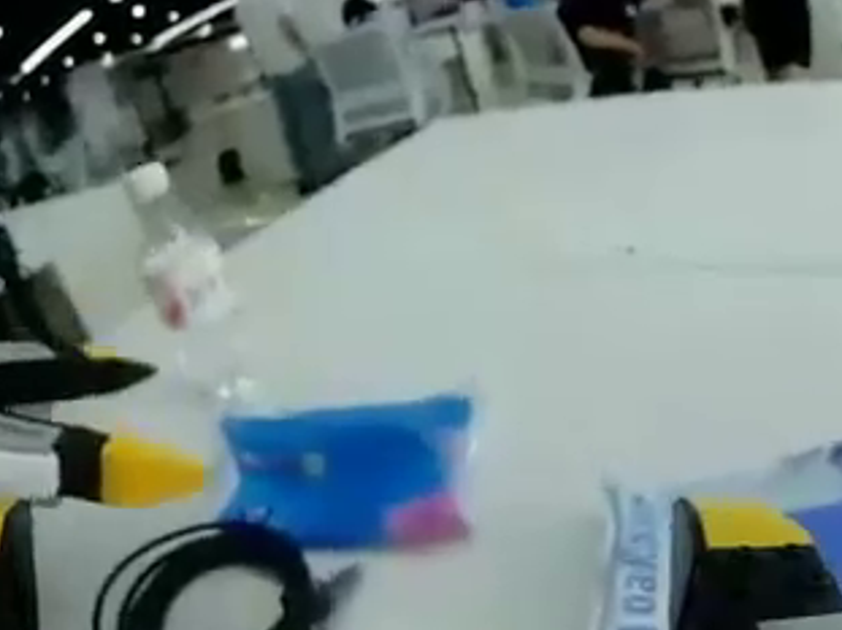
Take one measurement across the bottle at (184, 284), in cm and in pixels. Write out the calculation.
Actual size: about 5.3 cm
Edges: (150, 295), (223, 273)
Size in the image = sqrt((223 - 150)^2 + (295 - 273)^2) = 76 px
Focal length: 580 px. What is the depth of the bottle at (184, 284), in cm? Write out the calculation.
Distance = focal length * actual size / size in the image = 580 * 5.3 / 76 = 40.4 cm
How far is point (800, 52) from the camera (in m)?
1.56
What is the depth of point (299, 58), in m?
3.39
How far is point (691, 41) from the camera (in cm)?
229.3
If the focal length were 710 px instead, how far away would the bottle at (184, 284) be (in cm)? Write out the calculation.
Distance = focal length * actual size / size in the image = 710 * 5.3 / 76 = 49.5 cm
